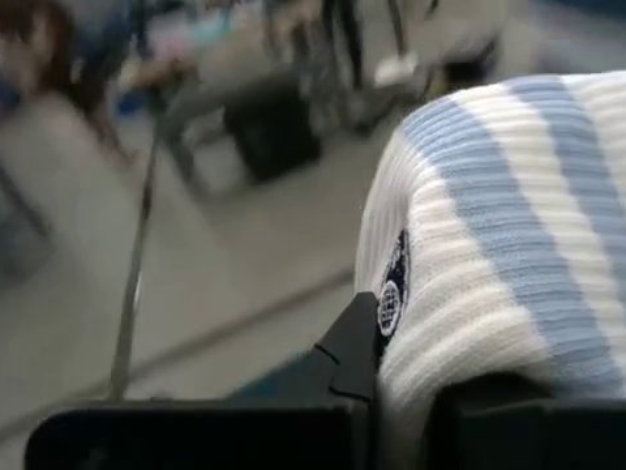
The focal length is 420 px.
**Question:** How far does the spot at (114, 346) lie from the point of view of this shot?
**Answer:** About 6.9 ft from the camera.

**Question:** Could you figure out which of the spot at (428, 235) and the spot at (316, 261) is farther away?
**Answer:** The spot at (316, 261).

**Question:** Give the pixel coordinates of the white-and-blue ribbed knit cloth.
**Answer:** (549, 222)

